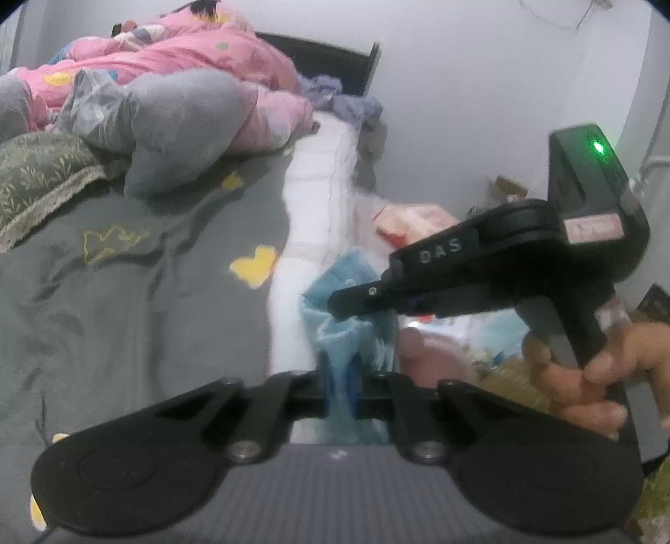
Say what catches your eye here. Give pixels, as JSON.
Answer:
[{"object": "blue towel", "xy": [342, 339]}]

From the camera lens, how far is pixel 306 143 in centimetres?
75.9

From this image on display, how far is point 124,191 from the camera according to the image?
13.57 inches

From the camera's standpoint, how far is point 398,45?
1418 millimetres

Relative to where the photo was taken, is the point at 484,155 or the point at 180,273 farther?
the point at 484,155

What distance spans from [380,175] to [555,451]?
6.655ft

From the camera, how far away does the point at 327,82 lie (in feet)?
4.74

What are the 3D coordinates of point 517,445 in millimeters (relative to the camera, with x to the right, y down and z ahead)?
(40, 36, 55)

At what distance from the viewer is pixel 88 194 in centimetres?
30.3

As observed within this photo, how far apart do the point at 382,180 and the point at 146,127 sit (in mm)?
1806

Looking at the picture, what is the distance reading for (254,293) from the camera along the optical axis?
0.783ft

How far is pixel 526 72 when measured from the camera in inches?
53.71

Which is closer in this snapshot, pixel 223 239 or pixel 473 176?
pixel 223 239

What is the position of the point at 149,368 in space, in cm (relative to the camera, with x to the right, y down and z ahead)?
(-11.1, 4.8, 15.4)

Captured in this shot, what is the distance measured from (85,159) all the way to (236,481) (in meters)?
0.47

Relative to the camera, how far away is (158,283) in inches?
9.12

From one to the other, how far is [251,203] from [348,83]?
156.8 cm
